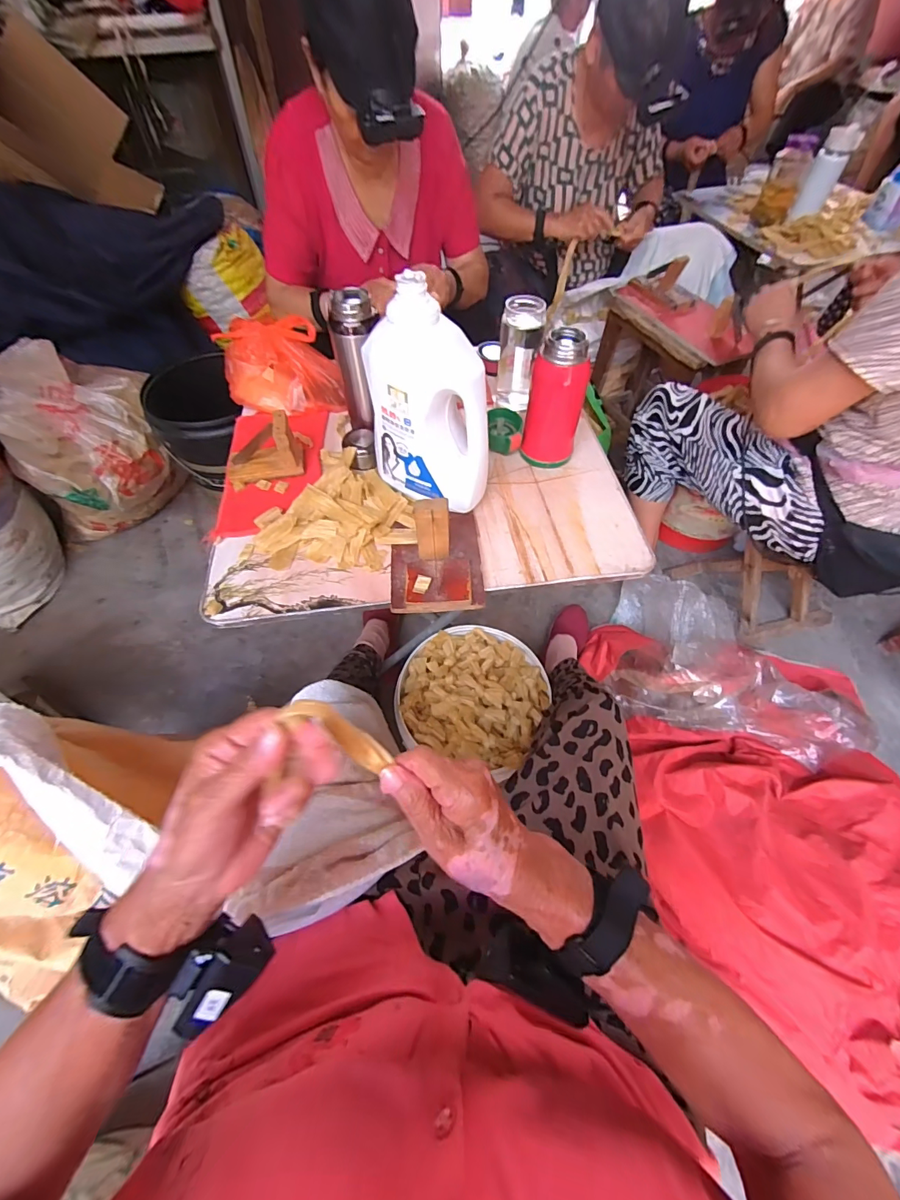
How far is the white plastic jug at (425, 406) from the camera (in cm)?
53.5
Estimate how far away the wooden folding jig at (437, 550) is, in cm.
54.5
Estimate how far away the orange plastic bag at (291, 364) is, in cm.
74.6
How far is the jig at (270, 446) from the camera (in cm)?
66.3
